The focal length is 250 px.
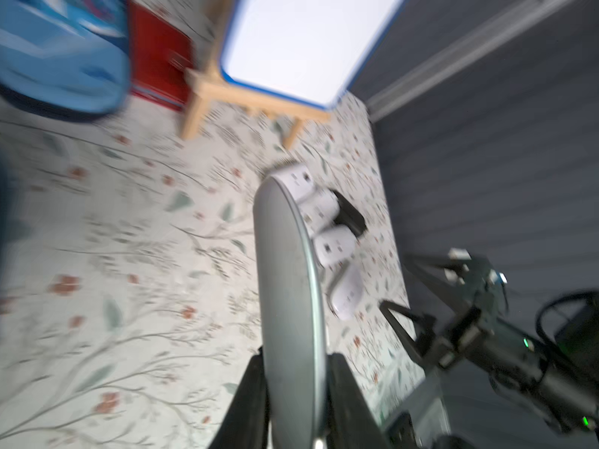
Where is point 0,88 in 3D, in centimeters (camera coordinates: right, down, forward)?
(-23.1, -9.8, 18.8)

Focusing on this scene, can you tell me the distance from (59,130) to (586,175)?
0.82 m

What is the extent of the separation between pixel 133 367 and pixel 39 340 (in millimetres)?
70

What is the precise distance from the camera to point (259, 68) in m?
0.28

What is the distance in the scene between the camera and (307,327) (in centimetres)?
7.0

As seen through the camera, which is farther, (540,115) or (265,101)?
(540,115)

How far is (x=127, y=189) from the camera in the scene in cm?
24.7

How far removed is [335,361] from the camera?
8.7 cm

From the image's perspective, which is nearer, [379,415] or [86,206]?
[86,206]

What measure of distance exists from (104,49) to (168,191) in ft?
0.43

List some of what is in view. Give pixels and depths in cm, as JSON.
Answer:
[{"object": "mouse", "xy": [335, 246], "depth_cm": 43.2}]

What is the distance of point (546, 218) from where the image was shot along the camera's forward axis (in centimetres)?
53.8

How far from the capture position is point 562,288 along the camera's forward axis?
516 millimetres

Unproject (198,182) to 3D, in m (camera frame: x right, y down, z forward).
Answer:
(-0.124, -0.048, 0.304)

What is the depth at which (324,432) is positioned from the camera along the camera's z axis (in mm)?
65

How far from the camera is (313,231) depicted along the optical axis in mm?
406

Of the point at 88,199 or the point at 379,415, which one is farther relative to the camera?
the point at 379,415

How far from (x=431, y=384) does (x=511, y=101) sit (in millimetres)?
648
